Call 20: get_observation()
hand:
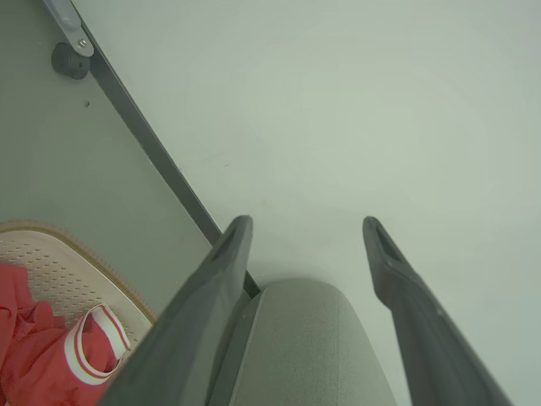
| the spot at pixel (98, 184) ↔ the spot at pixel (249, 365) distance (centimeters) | 49.1 |
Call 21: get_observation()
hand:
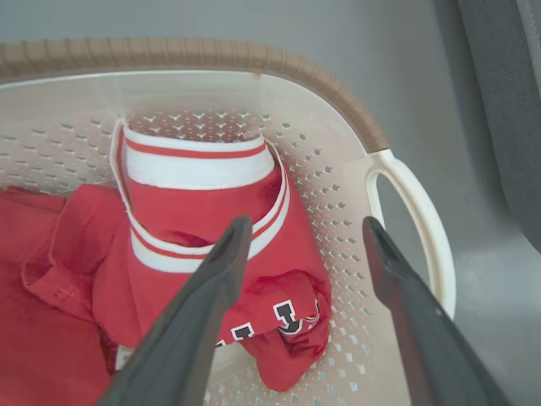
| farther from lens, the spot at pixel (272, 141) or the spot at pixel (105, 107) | spot at pixel (272, 141) |
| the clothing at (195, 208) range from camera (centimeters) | 16.0 |
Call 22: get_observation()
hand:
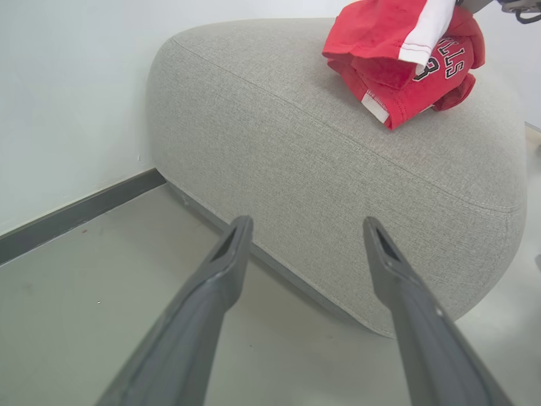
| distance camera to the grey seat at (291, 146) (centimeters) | 31.8 |
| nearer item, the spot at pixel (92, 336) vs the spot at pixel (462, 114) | spot at pixel (462, 114) |
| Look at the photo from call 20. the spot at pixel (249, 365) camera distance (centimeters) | 60.5 |
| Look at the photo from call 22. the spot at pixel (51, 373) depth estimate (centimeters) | 36.5 |
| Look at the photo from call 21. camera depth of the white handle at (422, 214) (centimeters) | 12.9 |
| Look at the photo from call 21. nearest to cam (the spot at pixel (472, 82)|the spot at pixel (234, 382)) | spot at pixel (234, 382) |
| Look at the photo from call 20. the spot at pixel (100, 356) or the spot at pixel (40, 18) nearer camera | spot at pixel (100, 356) |
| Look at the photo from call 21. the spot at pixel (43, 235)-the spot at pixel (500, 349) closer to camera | spot at pixel (43, 235) |
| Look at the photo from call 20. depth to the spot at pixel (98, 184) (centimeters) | 56.2 |
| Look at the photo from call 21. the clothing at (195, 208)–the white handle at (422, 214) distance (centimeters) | 12.2 |
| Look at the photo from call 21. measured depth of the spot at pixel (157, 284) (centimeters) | 15.5 |
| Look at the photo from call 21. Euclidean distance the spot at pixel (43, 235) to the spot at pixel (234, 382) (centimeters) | 18.6 |
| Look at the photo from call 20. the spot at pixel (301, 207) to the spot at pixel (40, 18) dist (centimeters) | 62.8 |
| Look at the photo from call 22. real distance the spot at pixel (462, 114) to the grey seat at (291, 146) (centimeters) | 23.6 |
